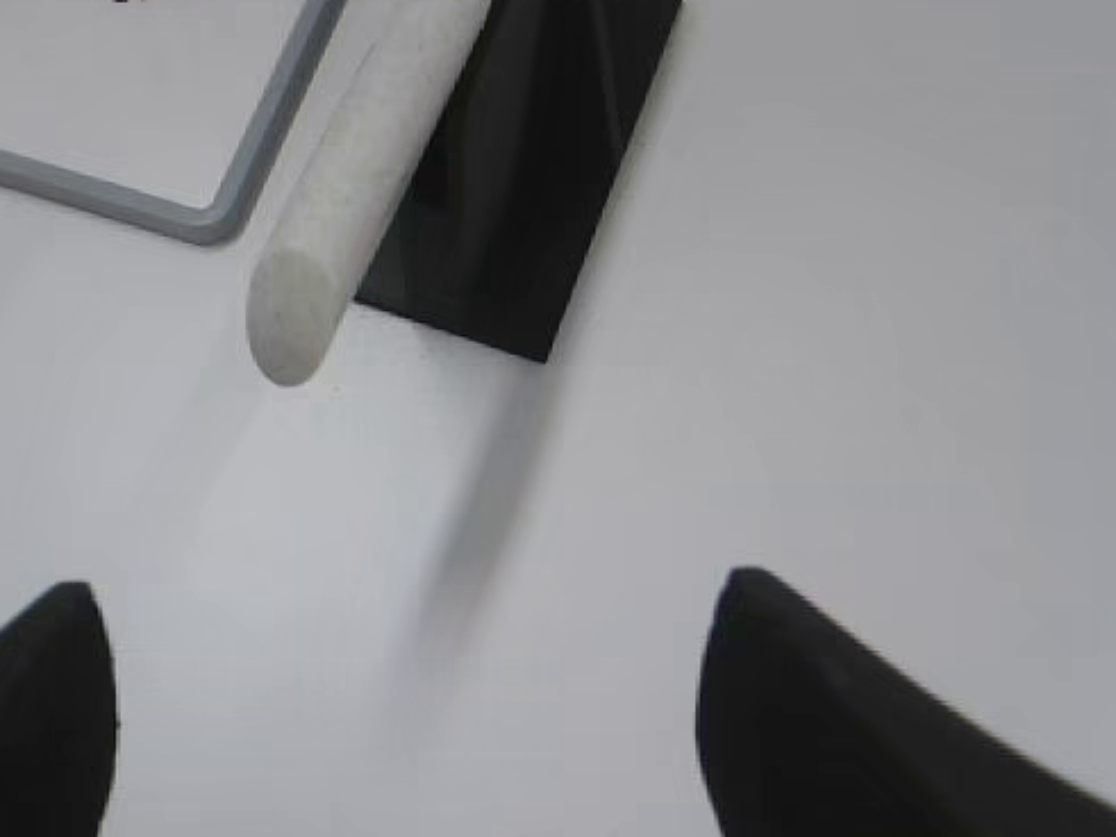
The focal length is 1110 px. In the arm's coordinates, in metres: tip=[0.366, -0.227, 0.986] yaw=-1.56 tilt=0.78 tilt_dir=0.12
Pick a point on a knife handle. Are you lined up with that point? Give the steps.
Knife handle: pixel (371, 146)
Spot straight below the gripper: (477, 769)
Error right in the image: about -0.012 m
Error up in the image: about 0.110 m
Image right, in the arm's axes = (cos(yaw), sin(yaw)) = (cos(-1.56), sin(-1.56)) = (0.011, -1.000)
Image up, in the arm's axes = (-sin(yaw), cos(yaw)) = (1.000, 0.011)
Move = error right * image right + error up * image up = -0.012 * (0.011, -1.000) + 0.110 * (1.000, 0.011) = (0.110, 0.013) m
Goal = tip + move = (0.366, -0.227) + (0.110, 0.013) = (0.476, -0.214) m
Length of the move = sqrt(0.110^2 + 0.013^2) = 0.111 m
Lined up (within 0.02 m)? 0.111 >= 0.02, so no
